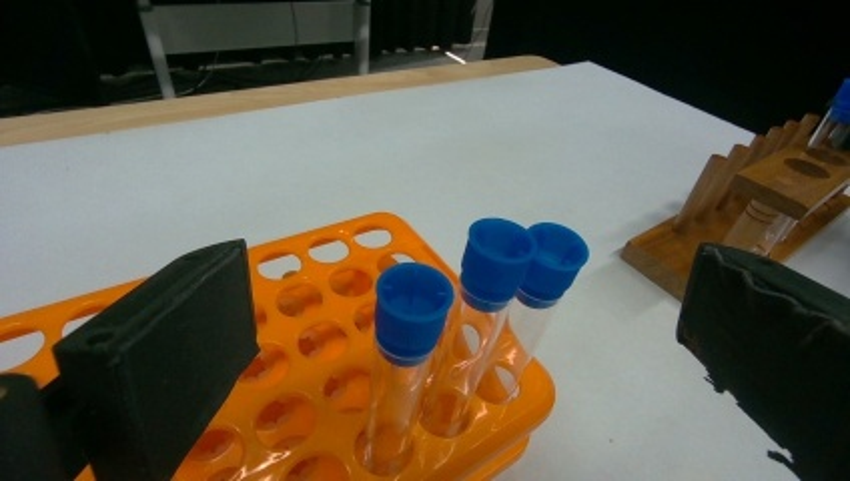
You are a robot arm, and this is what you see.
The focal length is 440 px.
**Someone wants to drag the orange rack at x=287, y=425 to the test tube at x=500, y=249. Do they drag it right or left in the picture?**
Right

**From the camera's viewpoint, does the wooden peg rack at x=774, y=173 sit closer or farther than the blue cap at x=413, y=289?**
Farther

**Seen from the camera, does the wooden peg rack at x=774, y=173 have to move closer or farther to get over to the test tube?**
Closer

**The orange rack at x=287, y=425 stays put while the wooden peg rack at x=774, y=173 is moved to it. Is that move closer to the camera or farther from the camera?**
Closer

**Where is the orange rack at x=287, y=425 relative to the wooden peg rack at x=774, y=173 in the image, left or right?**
Left

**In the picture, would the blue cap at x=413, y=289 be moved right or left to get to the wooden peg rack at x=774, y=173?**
Right

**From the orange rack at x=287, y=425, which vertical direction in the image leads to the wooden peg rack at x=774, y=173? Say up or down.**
Up

